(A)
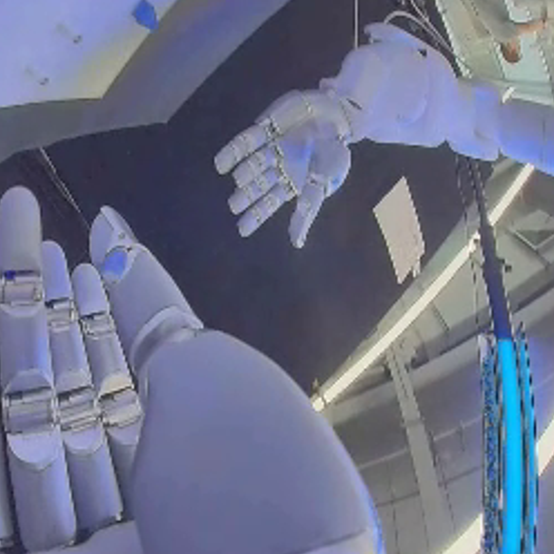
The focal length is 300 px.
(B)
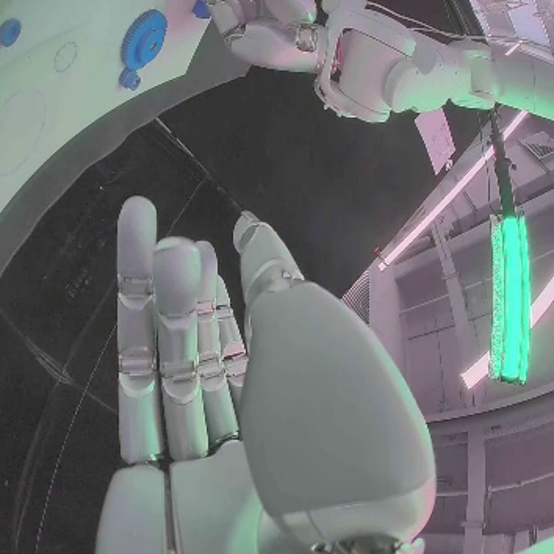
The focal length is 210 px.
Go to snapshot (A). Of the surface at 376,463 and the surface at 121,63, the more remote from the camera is the surface at 376,463.
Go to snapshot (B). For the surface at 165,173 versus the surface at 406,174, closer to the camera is the surface at 165,173.
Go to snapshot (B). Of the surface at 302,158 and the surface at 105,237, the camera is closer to the surface at 105,237.
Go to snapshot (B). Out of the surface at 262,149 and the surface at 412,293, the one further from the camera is the surface at 412,293.
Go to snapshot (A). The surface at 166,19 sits 0.32 m from the camera.
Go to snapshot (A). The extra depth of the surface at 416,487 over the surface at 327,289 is 1.26 m.
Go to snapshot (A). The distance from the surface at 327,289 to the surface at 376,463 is 2.32 m.
